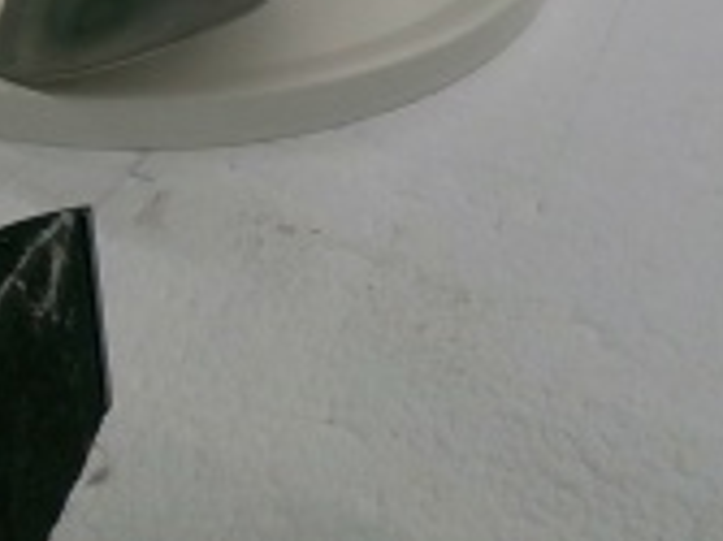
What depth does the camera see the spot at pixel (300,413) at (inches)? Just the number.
6
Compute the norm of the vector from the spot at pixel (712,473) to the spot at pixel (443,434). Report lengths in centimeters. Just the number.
4
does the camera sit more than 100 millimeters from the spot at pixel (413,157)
yes
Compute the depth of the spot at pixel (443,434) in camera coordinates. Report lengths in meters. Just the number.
0.14
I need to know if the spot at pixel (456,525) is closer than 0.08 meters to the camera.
no
